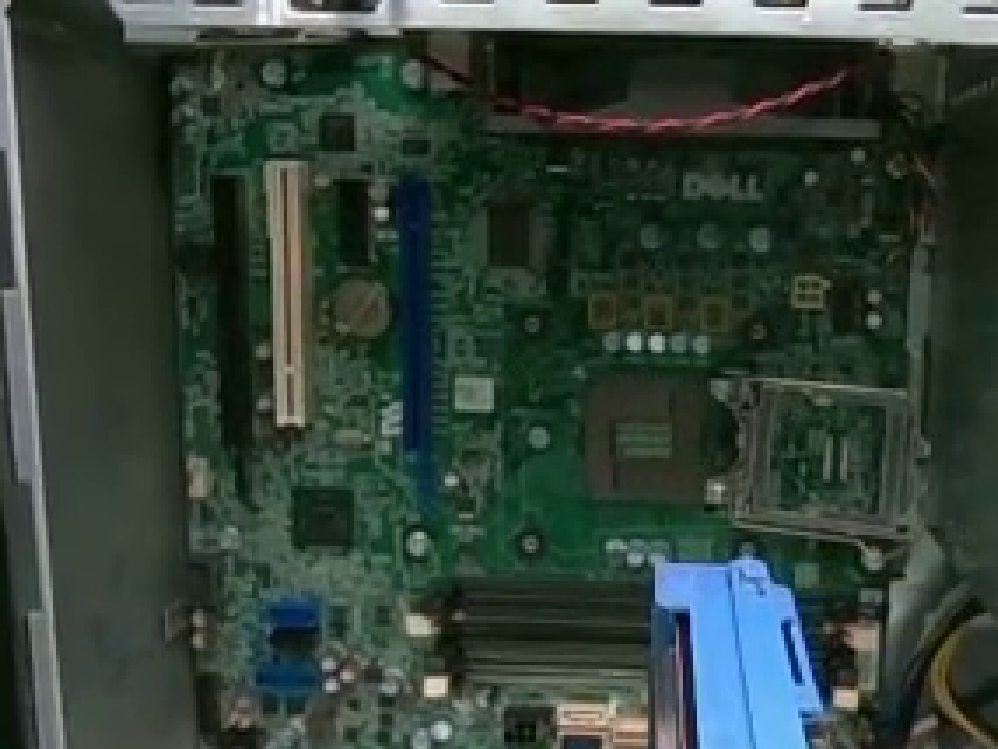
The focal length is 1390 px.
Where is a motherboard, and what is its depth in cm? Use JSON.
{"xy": [509, 362], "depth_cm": 46.6}
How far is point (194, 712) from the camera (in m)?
0.495
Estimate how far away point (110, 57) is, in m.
0.390
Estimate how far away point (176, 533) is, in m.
0.474
